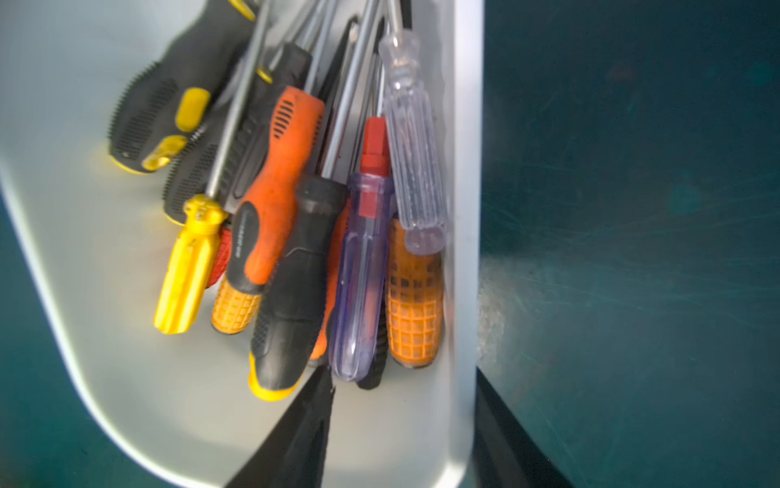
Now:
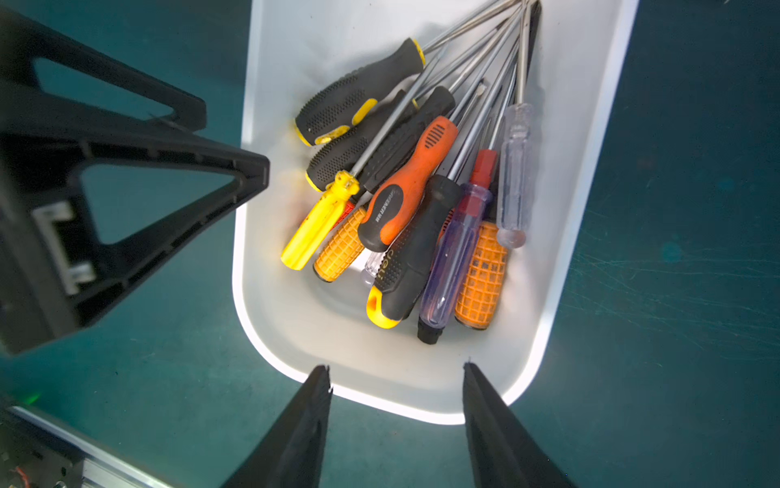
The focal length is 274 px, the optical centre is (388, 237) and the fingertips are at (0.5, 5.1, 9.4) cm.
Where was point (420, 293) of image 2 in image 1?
[313, 343]
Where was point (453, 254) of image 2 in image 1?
[355, 277]
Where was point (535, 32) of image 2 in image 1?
out of view
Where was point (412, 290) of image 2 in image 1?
[296, 345]
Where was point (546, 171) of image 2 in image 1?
[457, 128]
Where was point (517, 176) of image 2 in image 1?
[408, 147]
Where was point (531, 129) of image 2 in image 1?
[422, 71]
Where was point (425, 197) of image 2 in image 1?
[295, 208]
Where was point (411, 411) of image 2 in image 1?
out of view
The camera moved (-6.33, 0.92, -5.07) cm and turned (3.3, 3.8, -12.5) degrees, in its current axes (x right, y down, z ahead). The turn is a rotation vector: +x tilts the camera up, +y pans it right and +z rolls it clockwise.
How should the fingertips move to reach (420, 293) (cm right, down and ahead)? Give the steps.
In image 1: (313, 343)
Lens distortion: small
Without the rotation = (313, 343) rotated by (-3.3, -3.8, 12.5) degrees = (267, 342)
Disparity in x = 267 - 420 = -153 px
Pixels from centre = 267 - 388 = -121 px
Depth = (focal length × move right - pixels from centre × move ahead) / disparity = (274 × (-6.33) - (-121) × (-5.07)) / (-153) = (-1734.42 - 613.47) / (-153) = -2347.89 / (-153) = 15.3 cm
Right of the camera ≈ 1.8 cm
Down from the camera ≈ 2.9 cm
From the fingertips = (right, down, depth) - fingertips = (1.8, 2.9, 15.3) - (0.5, 5.1, 9.4) = (1.3, -2.2, 5.9) cm
Would closing now pinch that exact spot? no
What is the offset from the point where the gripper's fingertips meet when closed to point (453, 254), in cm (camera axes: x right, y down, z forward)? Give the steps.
In image 1: (355, 277)
Lens distortion: small
Without the rotation = (355, 277) rotated by (-3.3, -3.8, 12.5) degrees = (326, 283)
Disparity in x = 326 - 453 = -127 px
Pixels from centre = 326 - 388 = -62 px
Depth = (focal length × move right - pixels from centre × move ahead) / disparity = (274 × (-6.33) - (-62) × (-5.07)) / (-127) = (-1734.42 - 314.34) / (-127) = -2048.76 / (-127) = 16.1 cm
Right of the camera = (x - centre x) × depth / focal length = (453 - 388) × 16.1 / 274 = 3.8 cm
Down from the camera = (y - centre y) × depth / focal length = (254 - 237) × 16.1 / 274 = 1.0 cm
From the fingertips = (right, down, depth) - fingertips = (3.8, 1.0, 16.1) - (0.5, 5.1, 9.4) = (3.3, -4.1, 6.7) cm
Would closing now pinch that exact spot? no
